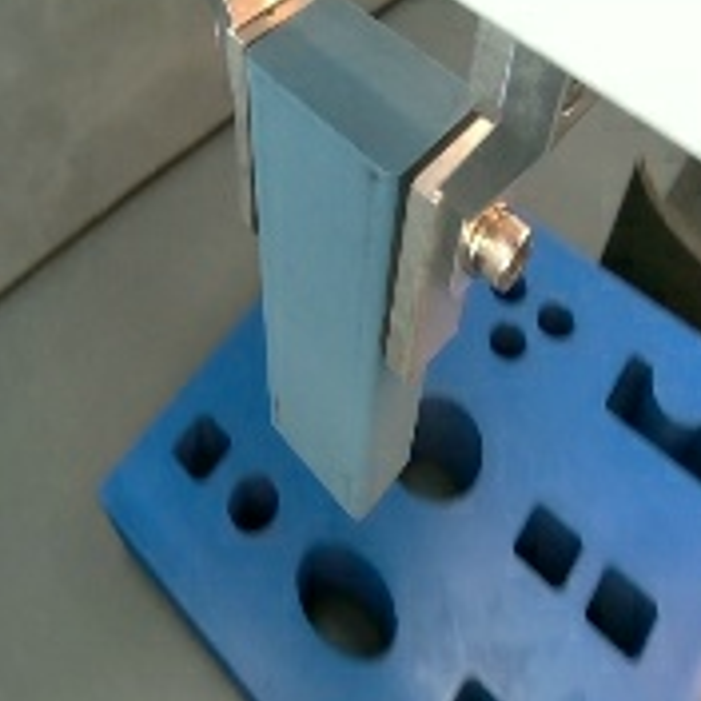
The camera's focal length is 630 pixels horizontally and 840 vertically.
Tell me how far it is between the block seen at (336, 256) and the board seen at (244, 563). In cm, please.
Straight line: 15 cm.
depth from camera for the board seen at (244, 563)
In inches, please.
Maybe 10 in.
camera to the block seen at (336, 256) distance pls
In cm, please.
Looks like 14 cm.
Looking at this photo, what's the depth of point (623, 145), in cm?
I'd say 45 cm.
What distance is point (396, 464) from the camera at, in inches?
Maybe 8 in.
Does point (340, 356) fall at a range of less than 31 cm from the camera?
yes
